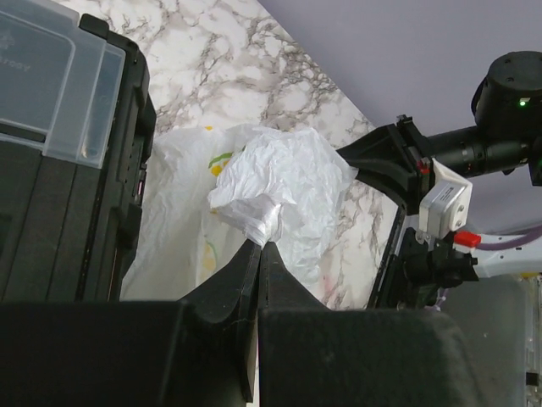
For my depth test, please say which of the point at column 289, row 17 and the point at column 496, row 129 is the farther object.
It's the point at column 289, row 17.
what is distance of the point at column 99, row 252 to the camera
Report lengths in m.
That's 0.207m.
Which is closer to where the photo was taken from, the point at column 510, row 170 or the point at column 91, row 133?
the point at column 91, row 133
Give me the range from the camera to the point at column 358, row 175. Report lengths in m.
It's roughly 0.405m from the lens.
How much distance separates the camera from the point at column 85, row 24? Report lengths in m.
I'd say 0.243m.
